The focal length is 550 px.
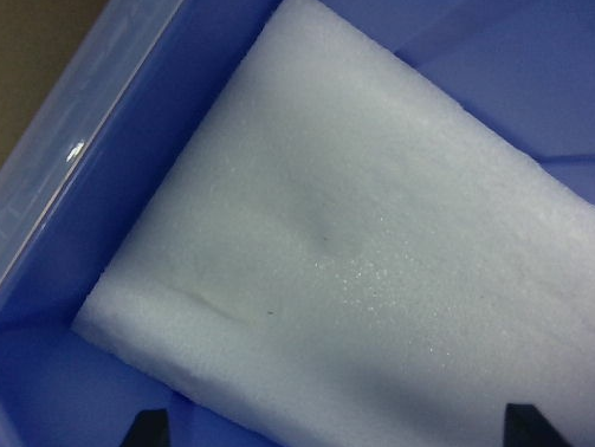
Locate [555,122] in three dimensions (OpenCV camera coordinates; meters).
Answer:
(0.096, -0.038, 0.205)

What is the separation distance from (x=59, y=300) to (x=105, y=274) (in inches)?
0.86

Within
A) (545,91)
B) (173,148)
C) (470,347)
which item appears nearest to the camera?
(545,91)

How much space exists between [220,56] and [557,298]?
182 mm

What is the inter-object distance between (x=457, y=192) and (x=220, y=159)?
10.3cm

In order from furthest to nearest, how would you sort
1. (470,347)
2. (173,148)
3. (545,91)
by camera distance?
(470,347)
(173,148)
(545,91)

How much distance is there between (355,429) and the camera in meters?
0.242

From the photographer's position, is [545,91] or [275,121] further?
[275,121]

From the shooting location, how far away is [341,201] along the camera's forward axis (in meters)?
0.233

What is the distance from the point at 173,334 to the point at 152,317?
0.037 feet

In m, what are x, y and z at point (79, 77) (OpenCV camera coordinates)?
(-0.075, -0.051, 0.189)

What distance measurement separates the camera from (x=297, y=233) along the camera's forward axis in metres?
0.232

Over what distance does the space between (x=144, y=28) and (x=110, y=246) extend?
0.297ft

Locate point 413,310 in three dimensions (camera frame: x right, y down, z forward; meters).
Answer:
(0.051, 0.038, 0.241)

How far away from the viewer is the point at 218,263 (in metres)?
0.231

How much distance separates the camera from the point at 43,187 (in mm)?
181

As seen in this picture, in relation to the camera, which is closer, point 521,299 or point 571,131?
point 571,131

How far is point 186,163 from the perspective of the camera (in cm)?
23.0

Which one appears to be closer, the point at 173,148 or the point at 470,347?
the point at 173,148

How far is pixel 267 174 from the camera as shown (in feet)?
0.756

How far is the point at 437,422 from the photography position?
0.247 m

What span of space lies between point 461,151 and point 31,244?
0.570 feet

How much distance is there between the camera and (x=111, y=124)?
0.589 ft
